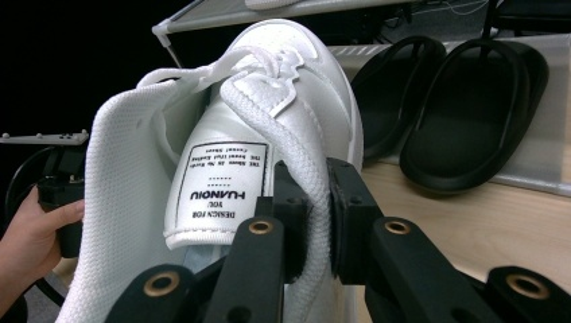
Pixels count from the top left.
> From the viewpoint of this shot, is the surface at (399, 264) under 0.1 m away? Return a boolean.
true
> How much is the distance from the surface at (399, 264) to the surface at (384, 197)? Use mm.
About 275 mm apart.
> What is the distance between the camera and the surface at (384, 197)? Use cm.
About 31.8 cm.
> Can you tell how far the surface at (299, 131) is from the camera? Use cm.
That's 9.5 cm.
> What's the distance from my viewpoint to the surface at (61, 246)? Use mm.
Approximately 337 mm.
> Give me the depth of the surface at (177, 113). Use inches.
Its depth is about 5.4 in.
